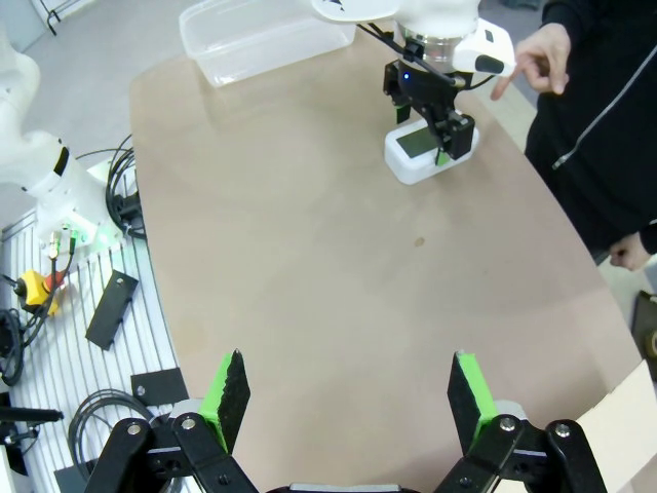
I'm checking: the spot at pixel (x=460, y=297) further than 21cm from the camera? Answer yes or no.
Yes.
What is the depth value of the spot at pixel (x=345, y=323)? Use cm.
About 45.8cm.
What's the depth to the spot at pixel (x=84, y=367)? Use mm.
About 593mm.
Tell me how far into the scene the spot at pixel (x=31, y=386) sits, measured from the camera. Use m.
About 0.579m.
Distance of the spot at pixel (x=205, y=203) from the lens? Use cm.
About 53.8cm.
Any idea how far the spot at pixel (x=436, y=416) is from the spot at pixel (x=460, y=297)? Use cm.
About 15.4cm.
